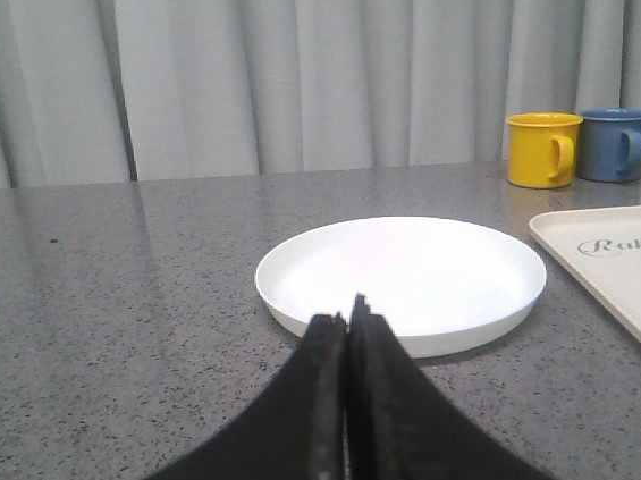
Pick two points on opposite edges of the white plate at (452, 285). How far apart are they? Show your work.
True size ≈ 17.1 cm
Edges: (256, 287), (542, 287)
Size in pixels = 542 - 256 = 286 px
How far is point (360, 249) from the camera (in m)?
0.432
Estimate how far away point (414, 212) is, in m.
0.533
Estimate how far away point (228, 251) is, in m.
0.458
